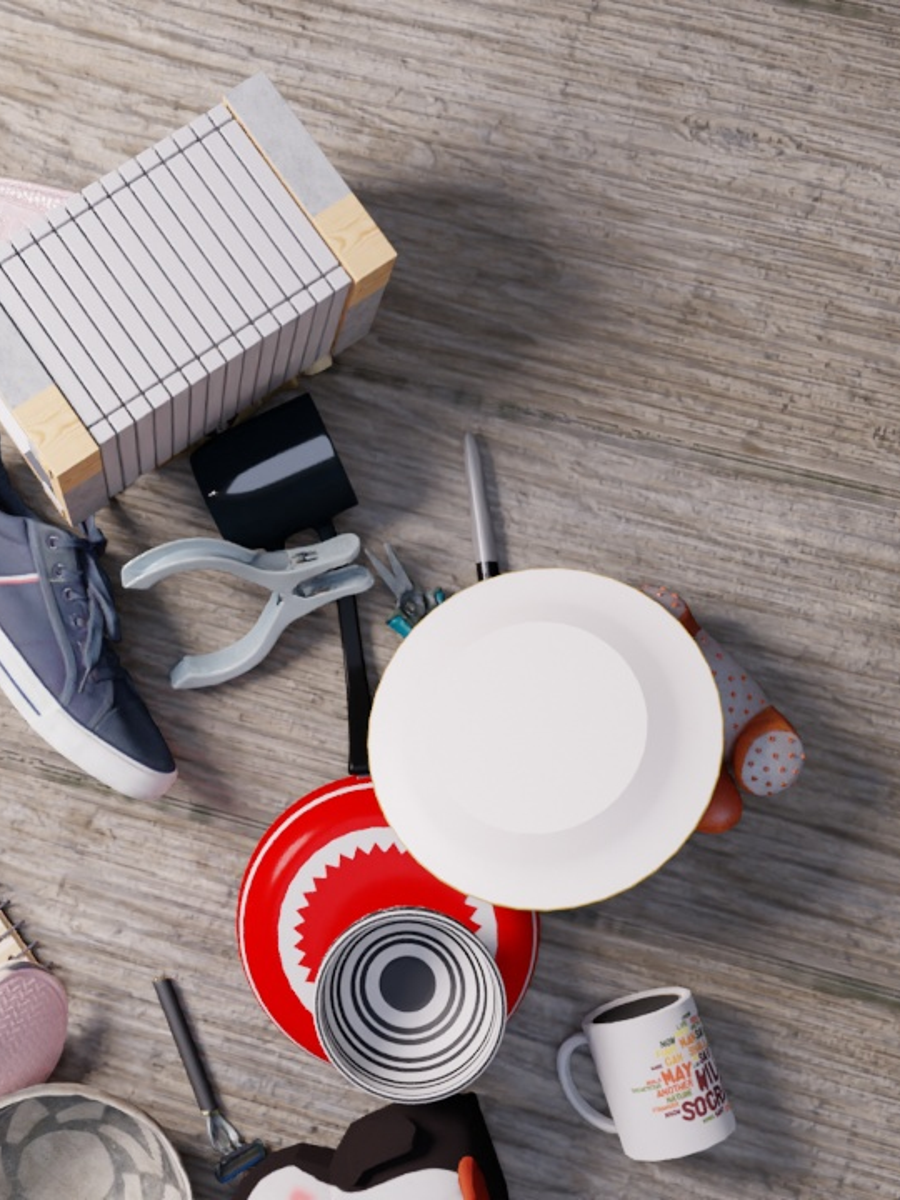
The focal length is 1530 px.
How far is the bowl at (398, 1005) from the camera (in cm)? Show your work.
Opposite edges: (312, 1008), (508, 1009)
Actual span: about 12.6 cm
Span in pixels = sqrt((508 - 312)^2 + (1009 - 1008)^2) = 196 px
Depth = focal length * actual span / span in pixels = 1530 * 12.6 / 196 = 98.4 cm
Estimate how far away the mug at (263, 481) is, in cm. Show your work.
Opposite edges: (271, 407), (328, 538)
Actual span: about 9.9 cm
Span in pixels = sqrt((328 - 271)^2 + (538 - 407)^2) = 143 px
Depth = focal length * actual span / span in pixels = 1530 * 9.9 / 143 = 105.9 cm
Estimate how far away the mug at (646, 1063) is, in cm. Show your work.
Opposite edges: (615, 998), (672, 1160)
Actual span: about 11.4 cm
Span in pixels = sqrt((672 - 615)^2 + (1160 - 998)^2) = 172 px
Depth = focal length * actual span / span in pixels = 1530 * 11.4 / 172 = 101.4 cm
